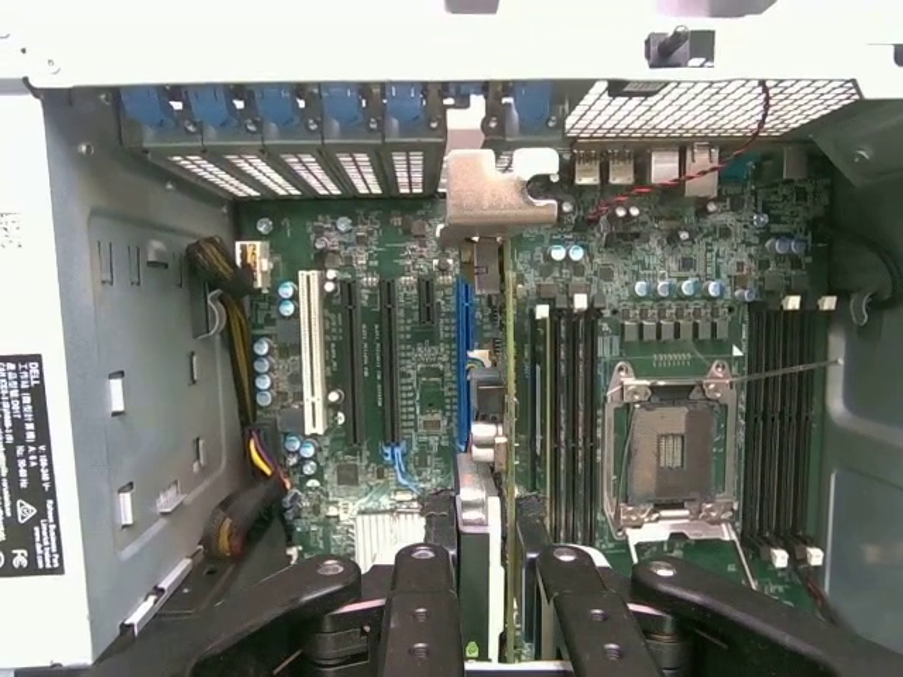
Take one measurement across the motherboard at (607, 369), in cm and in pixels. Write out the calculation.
Physical size ≈ 31.3 cm
Endpoints: (254, 344), (817, 384)
Size in the image = √((817 − 254)² + (384 − 344)²) = 564 px
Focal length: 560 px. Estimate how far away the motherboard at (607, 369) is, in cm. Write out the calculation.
Distance = focal length × physical size / size in the image = 560 × 31.3 / 564 = 31.1 cm
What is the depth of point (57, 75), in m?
0.142
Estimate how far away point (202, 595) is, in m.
0.205
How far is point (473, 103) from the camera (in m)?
0.189
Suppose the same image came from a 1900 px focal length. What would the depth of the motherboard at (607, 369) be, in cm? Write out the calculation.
Distance = focal length × physical size / size in the image = 1900 × 31.3 / 564 = 105.4 cm
